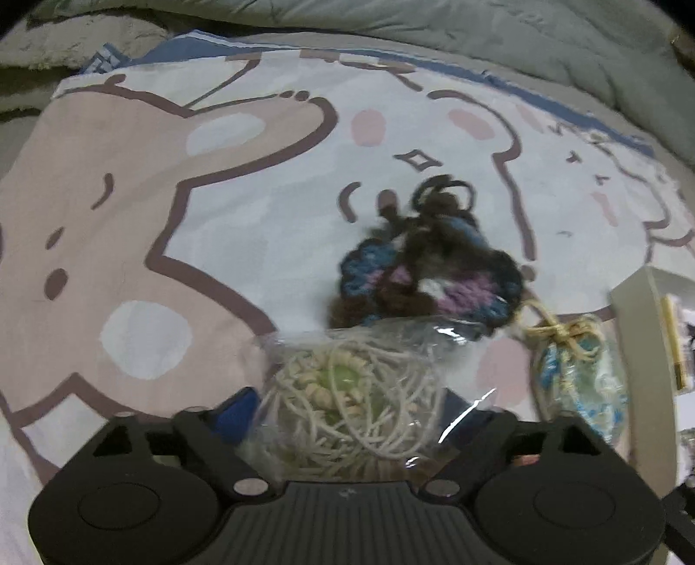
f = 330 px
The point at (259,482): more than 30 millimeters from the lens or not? Yep.
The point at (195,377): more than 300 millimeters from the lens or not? Nope.
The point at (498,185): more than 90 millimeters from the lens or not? Yep.
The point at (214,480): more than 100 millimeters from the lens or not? Nope.
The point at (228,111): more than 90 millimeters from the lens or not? Yep.
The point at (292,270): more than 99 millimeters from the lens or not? Yep.
